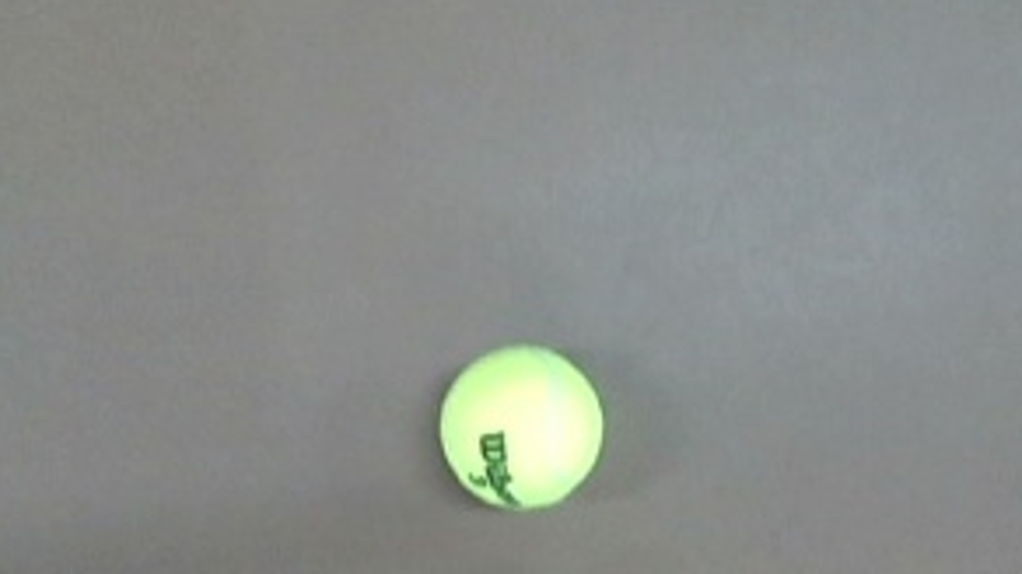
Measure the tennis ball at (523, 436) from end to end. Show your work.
Physical span ≈ 6.6 cm
Endpoints: (523, 348), (523, 509)
Apparent span = 509 - 348 = 161 px
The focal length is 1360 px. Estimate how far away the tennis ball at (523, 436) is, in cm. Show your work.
Depth = focal length · physical span / apparent span = 1360 · 6.6 / 161 = 55.8 cm
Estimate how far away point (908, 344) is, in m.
0.601
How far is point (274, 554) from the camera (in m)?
0.606
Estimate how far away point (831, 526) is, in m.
0.608
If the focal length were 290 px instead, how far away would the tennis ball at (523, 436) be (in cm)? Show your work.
Depth = focal length · physical span / apparent span = 290 · 6.6 / 161 = 11.9 cm
